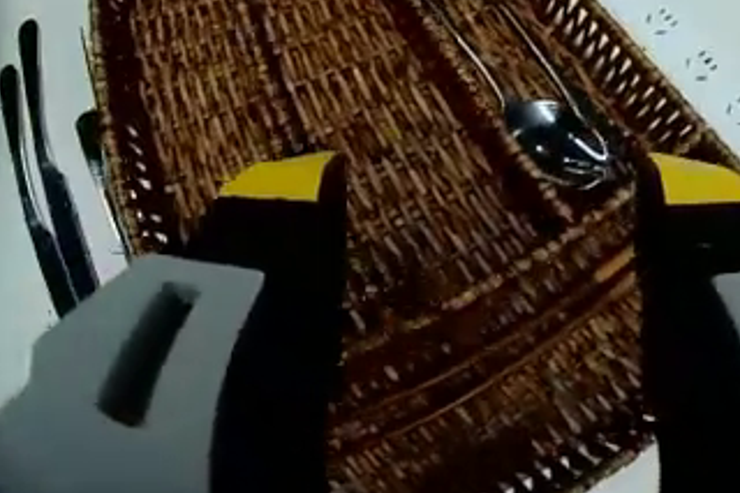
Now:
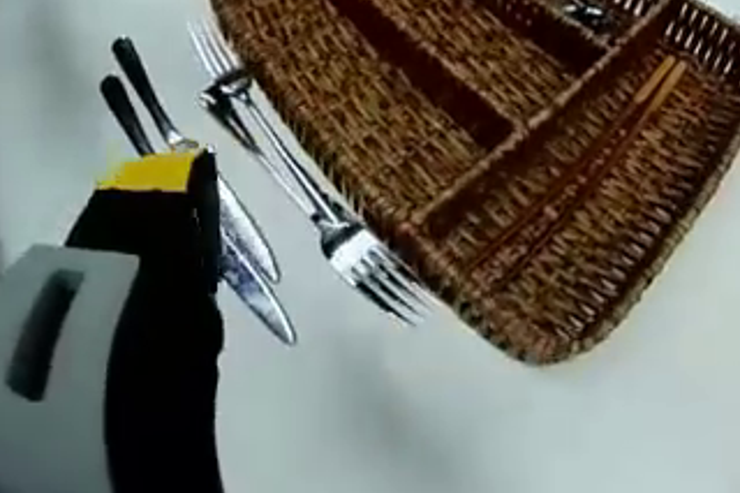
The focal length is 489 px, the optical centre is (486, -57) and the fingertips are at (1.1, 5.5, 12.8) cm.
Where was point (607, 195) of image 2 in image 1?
[506, 394]
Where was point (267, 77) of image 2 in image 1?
[133, 121]
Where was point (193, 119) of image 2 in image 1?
[66, 145]
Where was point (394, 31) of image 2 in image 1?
[289, 98]
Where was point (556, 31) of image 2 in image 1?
[500, 152]
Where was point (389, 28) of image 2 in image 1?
[286, 92]
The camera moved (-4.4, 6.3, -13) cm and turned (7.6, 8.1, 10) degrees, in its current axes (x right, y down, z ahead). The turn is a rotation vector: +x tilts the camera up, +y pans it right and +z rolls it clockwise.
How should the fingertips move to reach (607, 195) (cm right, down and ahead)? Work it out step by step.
In image 1: (506, 394)
Lens distortion: too large to triangulate
Depth by eye ≈ 24.6 cm
Right of the camera ≈ 6.8 cm
Down from the camera ≈ 14.4 cm
Offset = (right, down, depth) − fingertips = (6.8, 14.4, 24.6) − (1.1, 5.5, 12.8) = (5.7, 8.9, 11.8) cm
Would closing now pinch that exact spot? no
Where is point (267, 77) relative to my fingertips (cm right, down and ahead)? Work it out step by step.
In image 1: (133, 121)
Lens distortion: too large to triangulate
Depth by eye ≈ 24.9 cm
Right of the camera ≈ -12.4 cm
Down from the camera ≈ 7.6 cm
Offset = (right, down, depth) − fingertips = (-12.4, 7.6, 24.9) − (1.1, 5.5, 12.8) = (-13.5, 2.1, 12.1) cm
Would closing now pinch that exact spot? no
